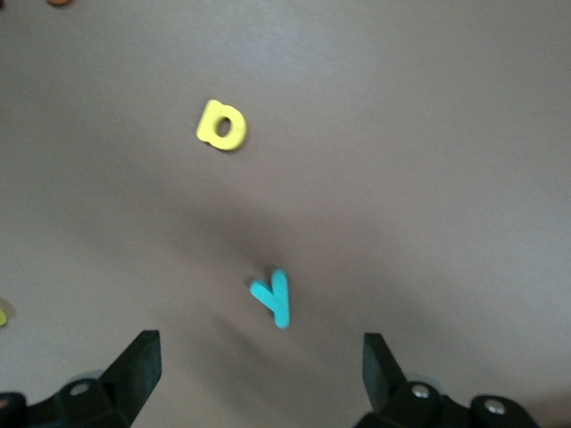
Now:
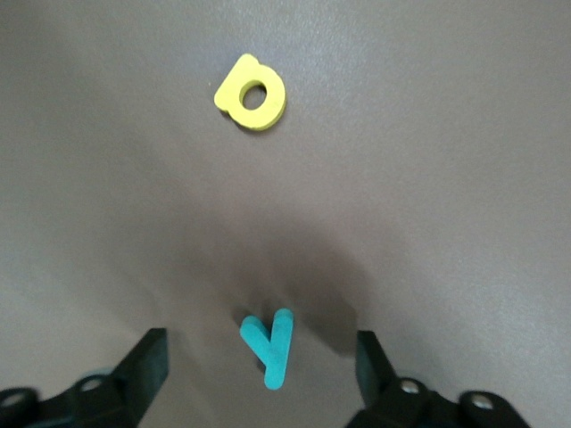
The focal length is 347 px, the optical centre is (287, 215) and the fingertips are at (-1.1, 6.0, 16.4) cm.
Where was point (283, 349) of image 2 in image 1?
[284, 299]
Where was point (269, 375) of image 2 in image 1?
[278, 318]
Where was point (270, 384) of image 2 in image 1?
[280, 324]
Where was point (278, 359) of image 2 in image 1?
[282, 306]
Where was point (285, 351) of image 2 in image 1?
[285, 300]
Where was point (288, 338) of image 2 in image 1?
[285, 290]
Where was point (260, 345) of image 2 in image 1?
[266, 298]
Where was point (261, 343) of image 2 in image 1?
[267, 296]
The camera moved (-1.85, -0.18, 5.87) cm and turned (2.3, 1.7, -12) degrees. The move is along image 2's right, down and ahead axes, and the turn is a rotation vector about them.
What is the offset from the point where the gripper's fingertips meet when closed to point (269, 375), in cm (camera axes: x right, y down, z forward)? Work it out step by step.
Same point in image 1: (278, 318)
Lens distortion: small
Corrected for the turn = (278, 318) rotated by (-2.3, -1.7, 12) degrees = (245, 328)
Parallax in y = 328 − 375 = -47 px
Pixels from centre = 328 − 215 = 113 px
Depth = (focal length × move down − pixels from centre × move ahead) / parallax = (347 × (-0.18) − 113 × 5.87) / (-47) = (-62.46 − 663.31) / (-47) = -725.77 / (-47) = 15.4 cm
Right of the camera = (x − centre x) × depth / focal length = (269 − 287) × 15.4 / 347 = -0.8 cm
Down from the camera = (y − centre y) × depth / focal length = (375 − 215) × 15.4 / 347 = 7.1 cm
Offset = (right, down, depth) − fingertips = (-0.8, 7.1, 15.4) − (-1.1, 6.0, 16.4) = (0.3, 1.1, -1.0) cm
Would the fingertips close on that exact spot? maybe
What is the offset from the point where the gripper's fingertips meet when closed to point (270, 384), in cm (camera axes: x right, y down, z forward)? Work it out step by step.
Same point in image 1: (280, 324)
Lens distortion: small
Corrected for the turn = (280, 324) rotated by (-2.3, -1.7, 12) degrees = (245, 335)
Parallax in y = 335 − 384 = -49 px
Pixels from centre = 335 − 215 = 120 px
Depth = (focal length × move down − pixels from centre × move ahead) / parallax = (347 × (-0.18) − 120 × 5.87) / (-49) = (-62.46 − 704.4) / (-49) = -766.86 / (-49) = 15.7 cm
Right of the camera = (x − centre x) × depth / focal length = (270 − 287) × 15.7 / 347 = -0.8 cm
Down from the camera = (y − centre y) × depth / focal length = (384 − 215) × 15.7 / 347 = 7.6 cm
Offset = (right, down, depth) − fingertips = (-0.8, 7.6, 15.7) − (-1.1, 6.0, 16.4) = (0.3, 1.6, -0.7) cm
Would the fingertips close on that exact spot? maybe
